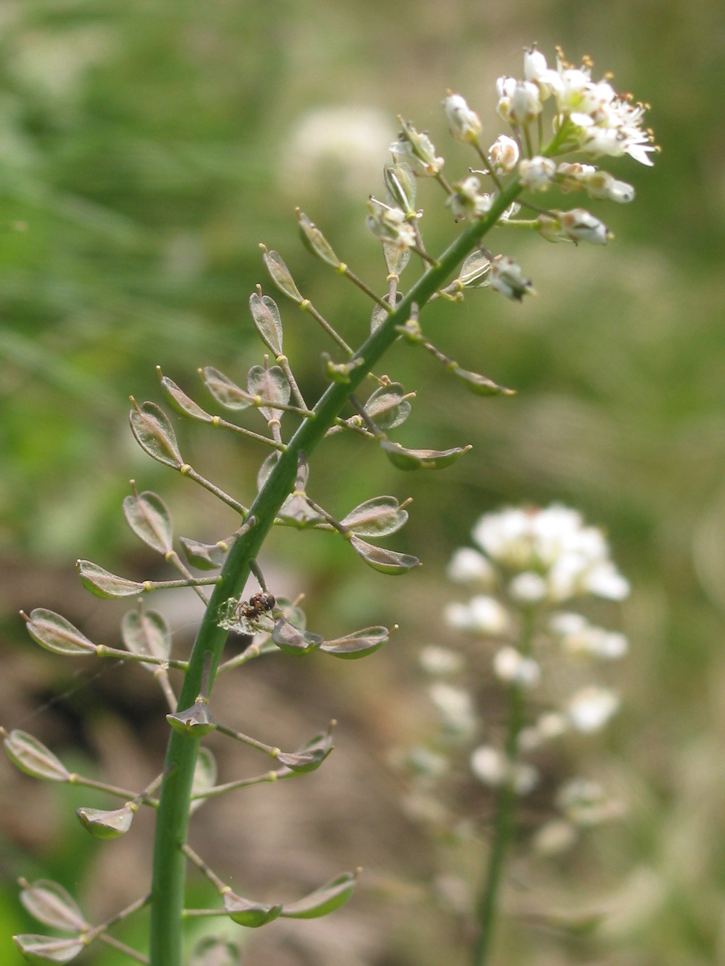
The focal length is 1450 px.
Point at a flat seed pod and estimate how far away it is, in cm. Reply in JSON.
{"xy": [420, 456], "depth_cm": 10.9}
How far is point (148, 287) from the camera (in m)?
0.23
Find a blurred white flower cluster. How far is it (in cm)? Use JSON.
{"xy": [527, 658], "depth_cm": 17.4}
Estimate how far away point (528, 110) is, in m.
0.11
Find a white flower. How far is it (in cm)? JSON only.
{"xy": [588, 637], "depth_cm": 18.0}
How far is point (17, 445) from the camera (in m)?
0.23
